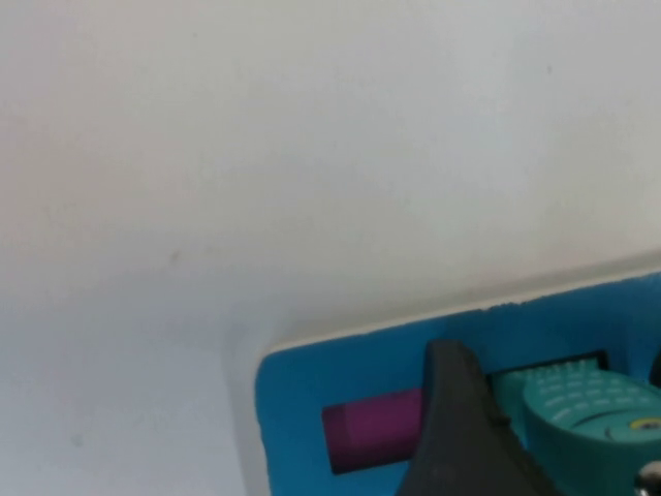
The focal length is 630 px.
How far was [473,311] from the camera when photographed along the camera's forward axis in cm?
12.6

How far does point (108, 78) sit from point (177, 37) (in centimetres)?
1.6

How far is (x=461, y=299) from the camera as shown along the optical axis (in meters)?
0.133

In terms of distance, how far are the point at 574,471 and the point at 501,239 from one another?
53 millimetres

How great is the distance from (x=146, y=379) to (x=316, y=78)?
72 millimetres

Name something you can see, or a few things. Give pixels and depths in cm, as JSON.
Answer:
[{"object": "magenta bar", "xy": [374, 432], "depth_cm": 13.0}]

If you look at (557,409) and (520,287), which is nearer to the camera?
(557,409)

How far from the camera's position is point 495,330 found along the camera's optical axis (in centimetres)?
12.5

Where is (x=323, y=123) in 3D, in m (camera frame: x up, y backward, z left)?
(0.027, -0.129, 0.002)

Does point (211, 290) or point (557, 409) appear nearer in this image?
point (557, 409)

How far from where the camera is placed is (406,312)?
0.133 m

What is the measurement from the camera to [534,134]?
0.431 ft

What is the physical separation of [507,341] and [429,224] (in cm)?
2.9

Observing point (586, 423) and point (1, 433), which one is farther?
point (1, 433)

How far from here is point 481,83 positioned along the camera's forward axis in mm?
130

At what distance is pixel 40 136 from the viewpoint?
126 mm

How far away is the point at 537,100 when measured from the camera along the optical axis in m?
0.131

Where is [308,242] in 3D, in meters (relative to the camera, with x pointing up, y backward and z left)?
(0.002, -0.132, 0.005)
